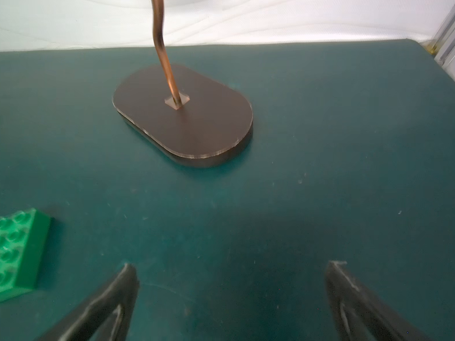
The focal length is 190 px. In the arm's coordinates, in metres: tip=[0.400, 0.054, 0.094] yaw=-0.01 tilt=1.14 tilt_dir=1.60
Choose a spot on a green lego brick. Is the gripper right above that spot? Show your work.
Green lego brick: at (7, 266)
Spot straight below the gripper: (231, 298)
Offset right in the picture ≈ -0.195 m
Offset up in the picture ≈ 0.021 m
Picture right, in the arm's axes = (cos(yaw), sin(yaw)) = (cos(-0.01), sin(-0.01)) = (1.000, -0.010)
Picture up, in the arm's axes = (-sin(yaw), cos(yaw)) = (0.010, 1.000)
Move = offset right × picture right + offset up × picture up = -0.195 × (1.000, -0.010) + 0.021 × (0.010, 1.000) = (-0.195, 0.023) m
Target = tip + move = (0.400, 0.054) + (-0.195, 0.023) = (0.205, 0.077) m
Length of the move = √((-0.195)² + 0.023²) = 0.196 m
Lined up (within 0.02 m)? 0.196 ≥ 0.02, so no
